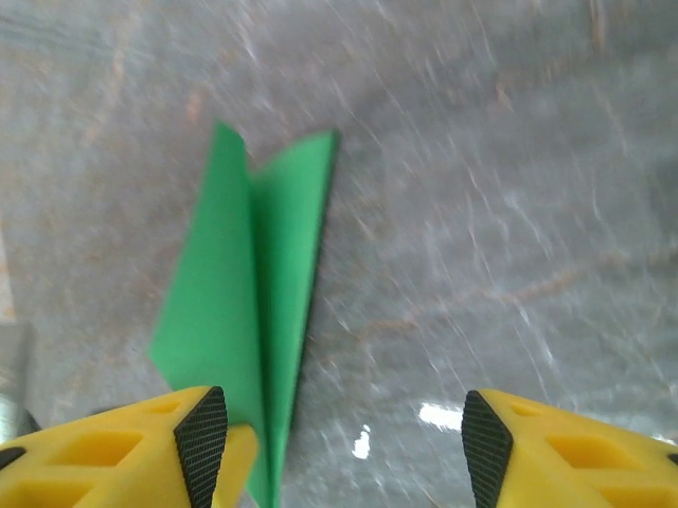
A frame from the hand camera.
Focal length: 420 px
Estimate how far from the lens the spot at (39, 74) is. 43 cm from the camera.
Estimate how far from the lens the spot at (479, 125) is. 15 cm from the camera.
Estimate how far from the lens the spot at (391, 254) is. 18 cm from the camera.
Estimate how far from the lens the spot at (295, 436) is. 23 cm from the camera.
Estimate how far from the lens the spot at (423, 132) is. 16 cm from the camera.
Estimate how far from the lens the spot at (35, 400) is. 58 cm from the camera.
